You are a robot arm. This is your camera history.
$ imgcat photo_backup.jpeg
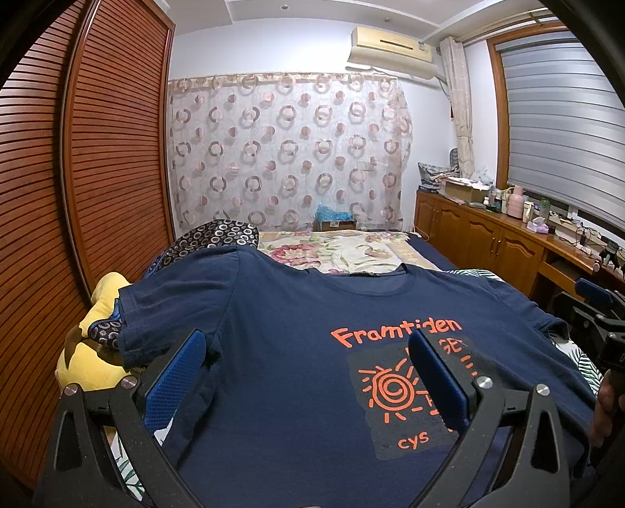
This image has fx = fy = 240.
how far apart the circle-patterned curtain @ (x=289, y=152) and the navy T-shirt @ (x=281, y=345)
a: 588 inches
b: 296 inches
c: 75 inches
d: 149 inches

c: 75 inches

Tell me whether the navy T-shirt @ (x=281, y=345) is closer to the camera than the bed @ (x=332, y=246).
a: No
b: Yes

b: Yes

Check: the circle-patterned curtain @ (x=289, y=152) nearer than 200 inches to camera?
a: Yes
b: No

a: Yes

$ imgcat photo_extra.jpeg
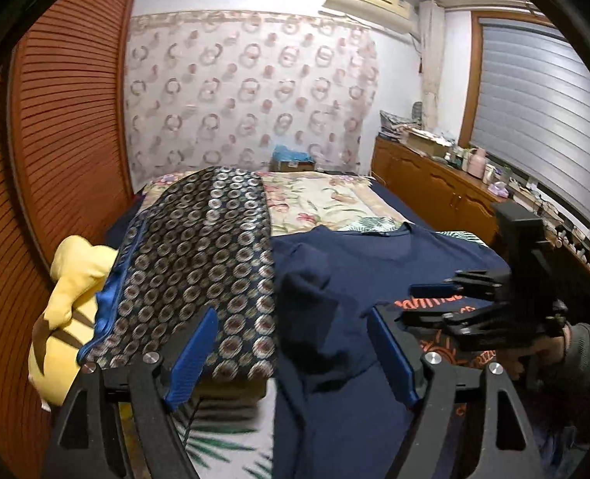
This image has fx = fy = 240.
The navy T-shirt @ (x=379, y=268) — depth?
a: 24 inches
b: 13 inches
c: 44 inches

b: 13 inches

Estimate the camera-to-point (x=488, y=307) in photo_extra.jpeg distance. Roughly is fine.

6 inches

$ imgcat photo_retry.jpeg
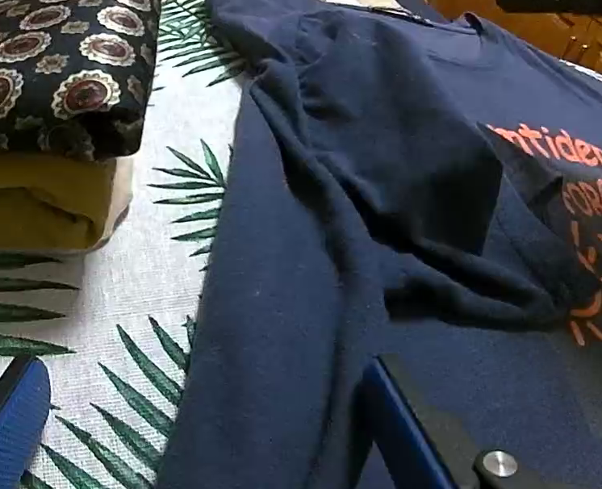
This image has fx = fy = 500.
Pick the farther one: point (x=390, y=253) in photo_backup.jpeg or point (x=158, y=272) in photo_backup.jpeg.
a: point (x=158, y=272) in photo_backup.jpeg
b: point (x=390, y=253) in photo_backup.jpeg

b: point (x=390, y=253) in photo_backup.jpeg

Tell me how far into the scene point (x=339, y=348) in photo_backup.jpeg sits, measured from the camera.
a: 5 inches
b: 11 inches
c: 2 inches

b: 11 inches

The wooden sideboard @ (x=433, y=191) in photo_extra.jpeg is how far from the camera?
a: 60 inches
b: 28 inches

a: 60 inches

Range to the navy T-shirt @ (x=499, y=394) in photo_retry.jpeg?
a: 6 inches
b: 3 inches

a: 6 inches

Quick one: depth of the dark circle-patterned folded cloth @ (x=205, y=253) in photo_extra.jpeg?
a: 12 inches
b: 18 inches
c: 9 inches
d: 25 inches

c: 9 inches

